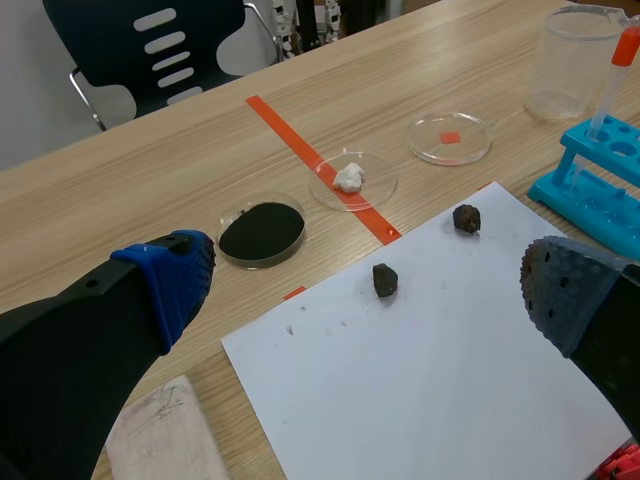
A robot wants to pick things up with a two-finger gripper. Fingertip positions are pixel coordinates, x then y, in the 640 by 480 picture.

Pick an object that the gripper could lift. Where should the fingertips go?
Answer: [[433, 213], [499, 232]]

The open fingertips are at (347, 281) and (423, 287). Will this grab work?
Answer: Yes

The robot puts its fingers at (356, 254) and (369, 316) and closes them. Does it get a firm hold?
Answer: No

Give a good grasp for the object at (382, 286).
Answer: [[359, 283], [410, 285]]

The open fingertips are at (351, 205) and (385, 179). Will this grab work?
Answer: No

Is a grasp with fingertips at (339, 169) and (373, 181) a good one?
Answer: Yes

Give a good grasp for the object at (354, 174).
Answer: [[334, 172], [370, 190]]

